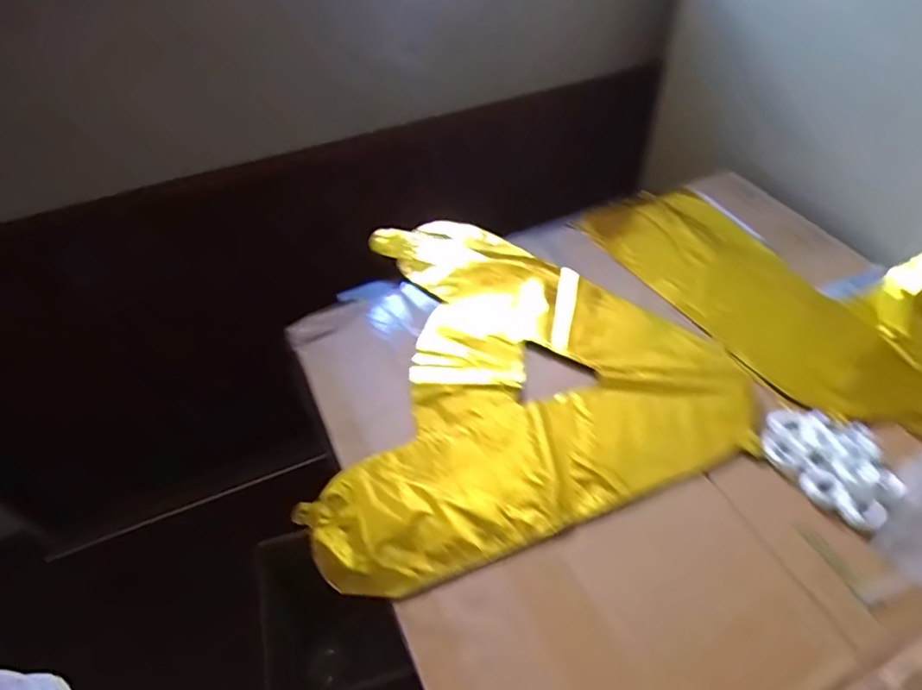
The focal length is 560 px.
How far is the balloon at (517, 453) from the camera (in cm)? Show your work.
Opposite edges: (294, 520), (752, 383)
Physical size ≈ 44.2 cm
Size in pixels = √((752 - 294)² + (520 - 383)²) = 478 px
Distance = focal length × physical size / size in pixels = 560 × 44.2 / 478 = 51.8 cm
